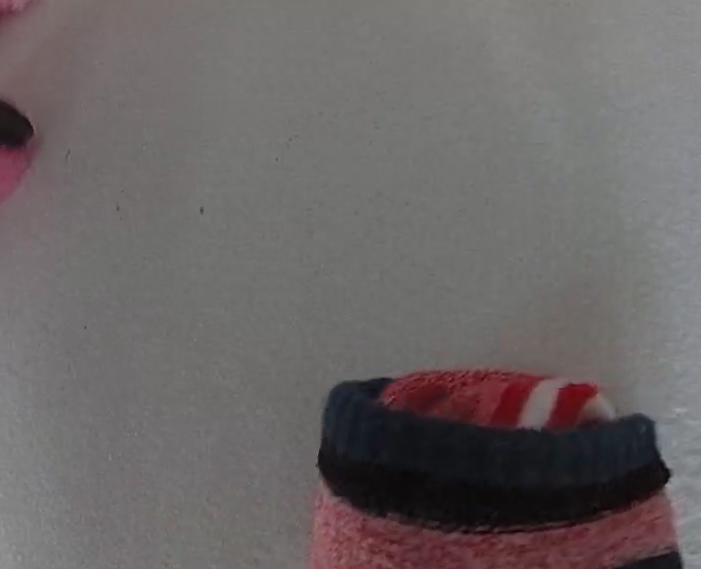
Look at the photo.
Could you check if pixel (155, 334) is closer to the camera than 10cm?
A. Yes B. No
B

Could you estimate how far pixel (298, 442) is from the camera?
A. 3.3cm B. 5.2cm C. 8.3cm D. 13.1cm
D

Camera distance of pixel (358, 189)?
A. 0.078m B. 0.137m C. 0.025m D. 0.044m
B

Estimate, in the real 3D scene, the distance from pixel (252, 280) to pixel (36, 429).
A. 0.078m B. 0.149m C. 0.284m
A

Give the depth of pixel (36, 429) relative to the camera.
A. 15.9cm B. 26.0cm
A

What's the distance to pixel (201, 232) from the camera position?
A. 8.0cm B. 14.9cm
B

